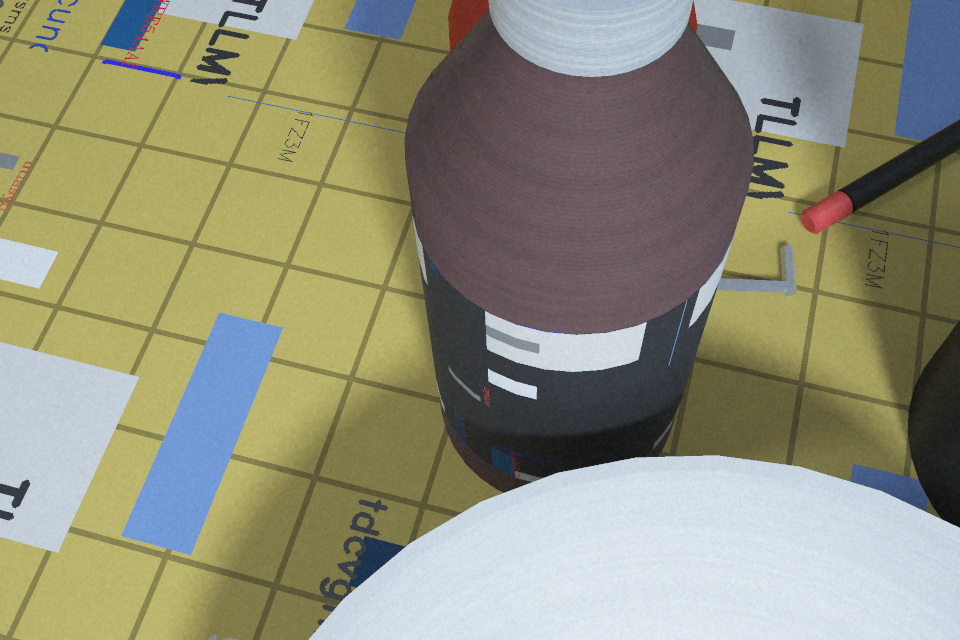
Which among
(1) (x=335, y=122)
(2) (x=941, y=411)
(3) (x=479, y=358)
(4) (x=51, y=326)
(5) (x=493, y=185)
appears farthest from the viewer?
(1) (x=335, y=122)

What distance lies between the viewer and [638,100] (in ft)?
0.538

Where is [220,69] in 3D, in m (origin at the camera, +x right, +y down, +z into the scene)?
(-0.081, -0.078, 0.344)

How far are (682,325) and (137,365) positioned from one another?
0.518 feet

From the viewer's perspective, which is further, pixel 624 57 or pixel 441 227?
pixel 441 227

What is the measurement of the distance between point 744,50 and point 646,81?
193 mm

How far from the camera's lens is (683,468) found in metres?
0.218

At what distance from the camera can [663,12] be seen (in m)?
0.150

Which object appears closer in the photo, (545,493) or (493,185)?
(493,185)

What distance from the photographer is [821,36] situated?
343 mm

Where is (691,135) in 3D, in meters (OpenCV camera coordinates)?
(0.033, -0.029, 0.172)

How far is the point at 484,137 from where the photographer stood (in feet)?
0.567

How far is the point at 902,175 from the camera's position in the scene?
310 mm

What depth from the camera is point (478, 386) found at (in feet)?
0.746

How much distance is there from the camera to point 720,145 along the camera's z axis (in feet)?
0.587

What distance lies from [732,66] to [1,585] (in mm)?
250

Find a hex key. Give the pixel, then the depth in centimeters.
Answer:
[768, 285], 29.8 centimeters

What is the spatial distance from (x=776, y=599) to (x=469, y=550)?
69 millimetres
